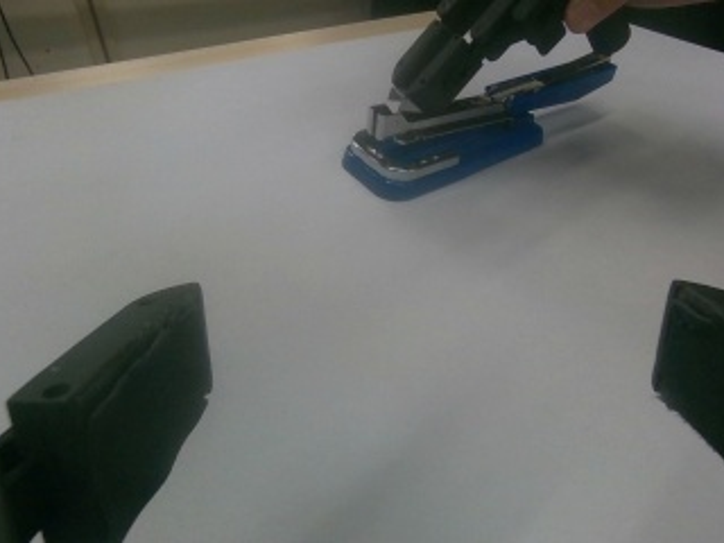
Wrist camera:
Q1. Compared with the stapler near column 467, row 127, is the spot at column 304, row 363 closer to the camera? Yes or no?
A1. yes

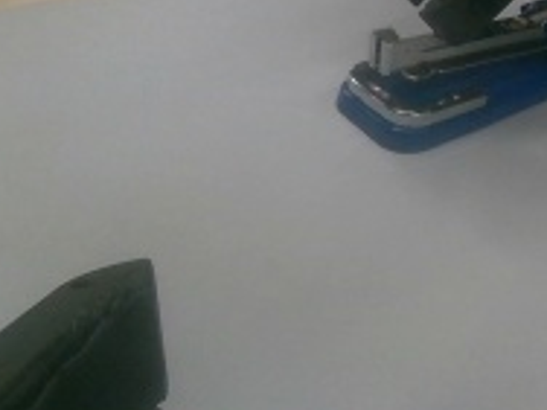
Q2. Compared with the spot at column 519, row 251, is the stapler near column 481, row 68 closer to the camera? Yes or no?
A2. no

